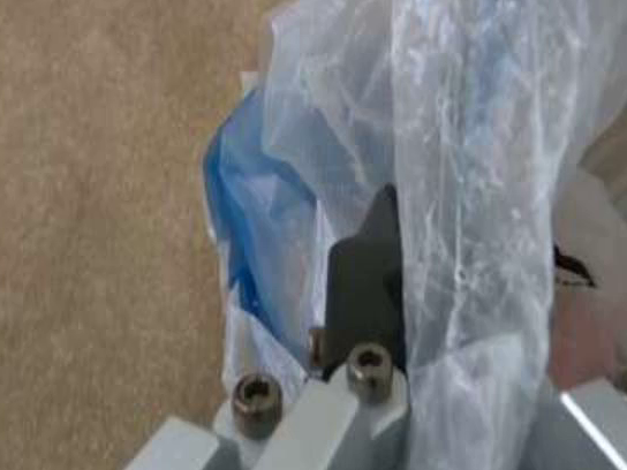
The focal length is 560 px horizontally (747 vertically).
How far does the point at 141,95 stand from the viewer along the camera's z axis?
0.617 meters

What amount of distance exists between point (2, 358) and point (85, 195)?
5.30 inches

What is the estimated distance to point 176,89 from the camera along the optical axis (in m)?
0.633

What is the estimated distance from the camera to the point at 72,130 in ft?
1.900

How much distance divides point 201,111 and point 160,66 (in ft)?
0.200

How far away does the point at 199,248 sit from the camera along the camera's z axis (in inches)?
22.25

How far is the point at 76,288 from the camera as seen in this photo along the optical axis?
20.47 inches

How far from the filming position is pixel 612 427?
0.261 feet

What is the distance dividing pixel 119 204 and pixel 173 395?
0.509 ft

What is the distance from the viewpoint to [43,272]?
51.7 centimetres

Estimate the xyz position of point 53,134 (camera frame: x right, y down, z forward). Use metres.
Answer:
(-0.254, -0.075, 0.571)

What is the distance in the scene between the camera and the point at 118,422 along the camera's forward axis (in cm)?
48.7

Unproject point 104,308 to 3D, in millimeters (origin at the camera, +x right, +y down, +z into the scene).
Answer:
(-187, 49, 520)

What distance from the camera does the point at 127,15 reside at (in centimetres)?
65.3

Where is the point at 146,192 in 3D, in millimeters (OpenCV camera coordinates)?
(-165, -32, 575)
